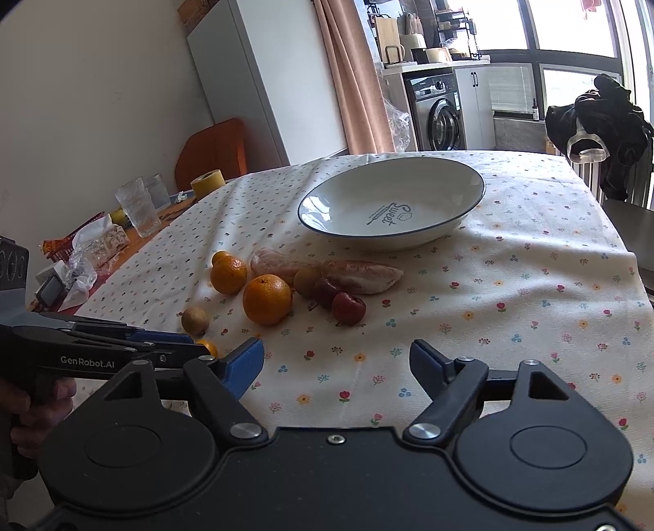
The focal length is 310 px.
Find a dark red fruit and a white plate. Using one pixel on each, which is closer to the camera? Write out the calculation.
Dark red fruit: at (348, 309), depth: about 22.0 cm
White plate: at (391, 203), depth: about 36.6 cm
Compare the depths: 22.0 < 36.6
Closer to the camera: dark red fruit
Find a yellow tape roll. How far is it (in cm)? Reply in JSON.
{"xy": [207, 183], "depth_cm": 65.4}
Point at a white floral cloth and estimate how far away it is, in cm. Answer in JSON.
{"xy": [536, 275], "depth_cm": 21.1}
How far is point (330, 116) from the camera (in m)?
1.218
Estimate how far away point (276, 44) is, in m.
0.934
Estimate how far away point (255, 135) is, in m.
1.175
